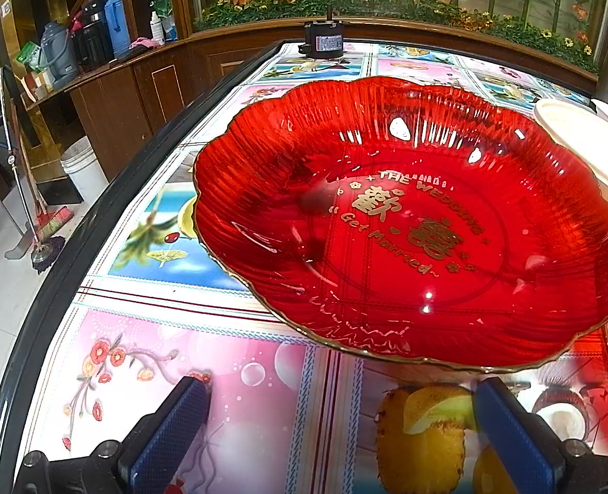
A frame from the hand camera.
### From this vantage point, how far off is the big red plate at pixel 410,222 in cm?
Its depth is about 16.6 cm.

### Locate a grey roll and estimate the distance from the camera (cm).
This image doesn't seem to have a grey roll in it.

